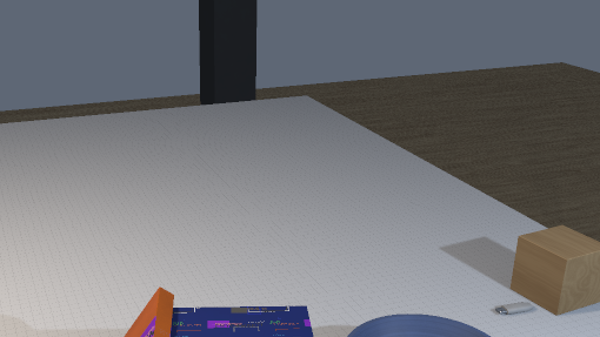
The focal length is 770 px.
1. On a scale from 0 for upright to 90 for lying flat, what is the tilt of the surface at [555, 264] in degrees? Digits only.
0
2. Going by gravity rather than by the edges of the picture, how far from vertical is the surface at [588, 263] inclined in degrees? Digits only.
0
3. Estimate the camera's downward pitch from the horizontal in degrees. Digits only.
19
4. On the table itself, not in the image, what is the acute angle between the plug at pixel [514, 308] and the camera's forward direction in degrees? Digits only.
68
